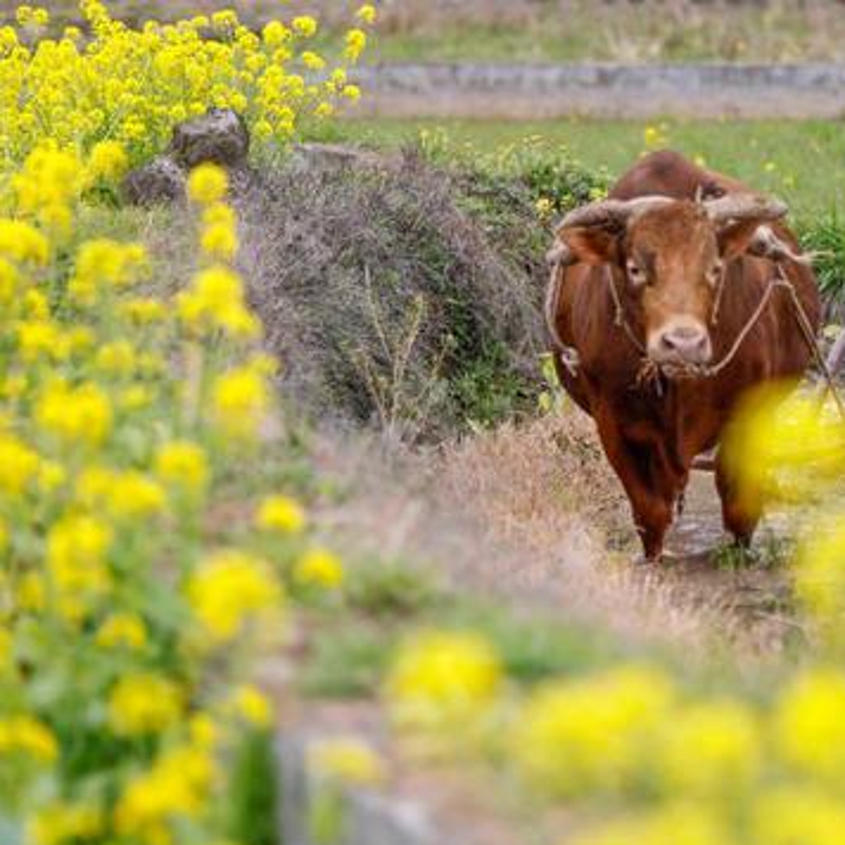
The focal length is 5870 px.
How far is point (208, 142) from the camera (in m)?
27.391
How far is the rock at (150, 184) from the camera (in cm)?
2703.1
